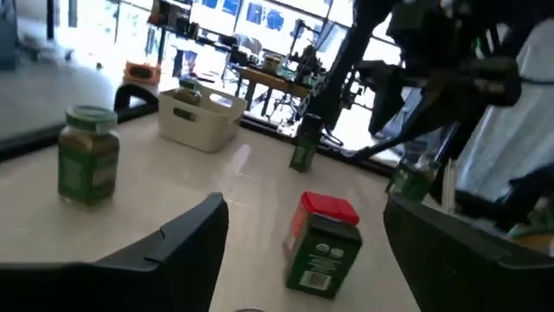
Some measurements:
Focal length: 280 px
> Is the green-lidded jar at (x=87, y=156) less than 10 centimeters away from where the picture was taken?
No
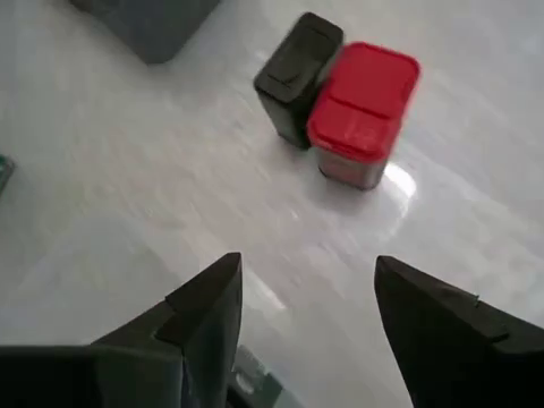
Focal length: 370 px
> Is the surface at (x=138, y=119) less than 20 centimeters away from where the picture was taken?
No
